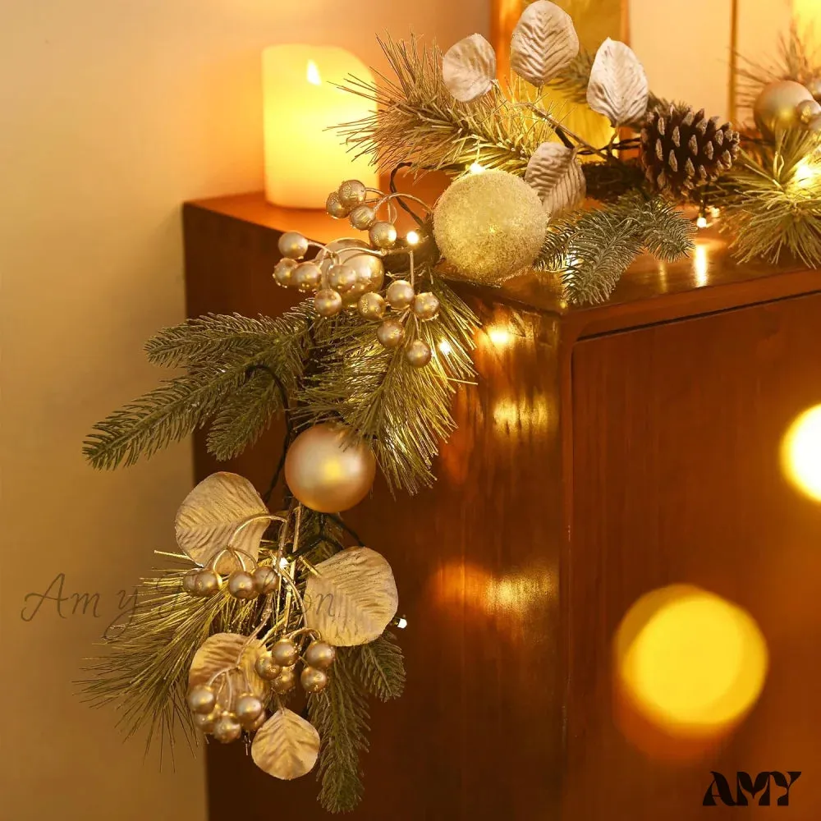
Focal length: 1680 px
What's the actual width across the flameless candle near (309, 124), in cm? Somewhere near 7 cm.
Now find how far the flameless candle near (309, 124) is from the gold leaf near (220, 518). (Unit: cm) That's roughly 31 cm.
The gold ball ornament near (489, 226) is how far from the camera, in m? Estimated at 0.87 m.
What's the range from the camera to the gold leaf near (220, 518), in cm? The camera is 93 cm from the gold leaf near (220, 518).
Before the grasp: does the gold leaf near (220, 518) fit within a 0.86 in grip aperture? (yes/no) no
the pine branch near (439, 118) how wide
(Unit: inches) About 3 in, judging by the image.
